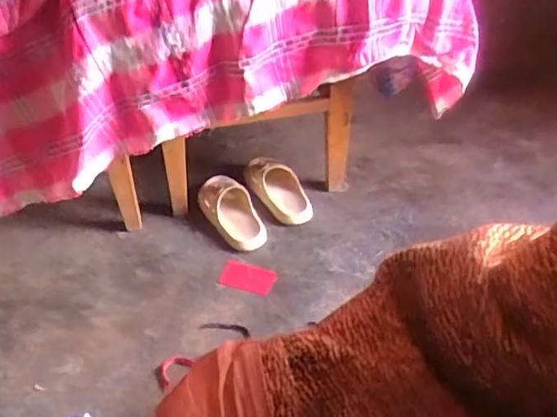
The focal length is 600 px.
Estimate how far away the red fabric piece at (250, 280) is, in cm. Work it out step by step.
Endpoints: (222, 271), (274, 284)
Physical size ≈ 10.2 cm
Size in the image = sqrt((274 - 222)^2 + (284 - 271)^2) = 54 px
Depth = focal length * physical size / size in the image = 600 * 10.2 / 54 = 113.3 cm
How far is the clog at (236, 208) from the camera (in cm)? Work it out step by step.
Endpoints: (207, 179), (261, 247)
Physical size ≈ 18.3 cm
Size in the image = sqrt((261 - 207)^2 + (247 - 179)^2) = 87 px
Depth = focal length * physical size / size in the image = 600 * 18.3 / 87 = 126.2 cm
